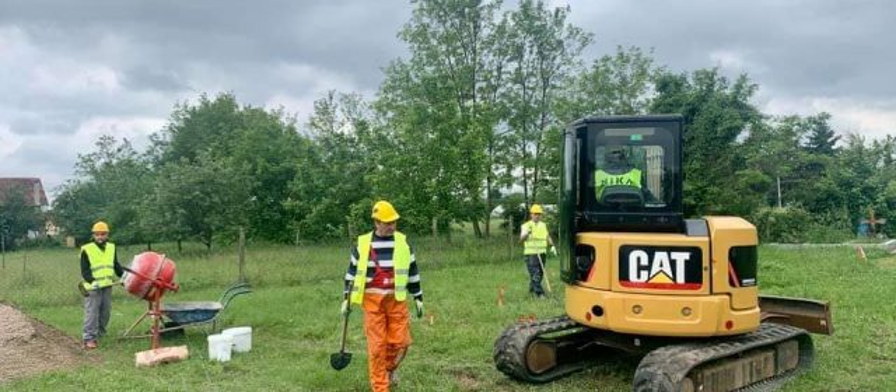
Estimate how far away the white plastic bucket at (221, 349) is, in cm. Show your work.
Opposite edges: (220, 333), (220, 362)
Physical size ≈ 33.0 cm
Size in the image = 362 − 333 = 29 px
Focal length ≈ 720 px
Depth = focal length × physical size ÷ size in the image = 720 × 33.0 ÷ 29 = 819.3 cm
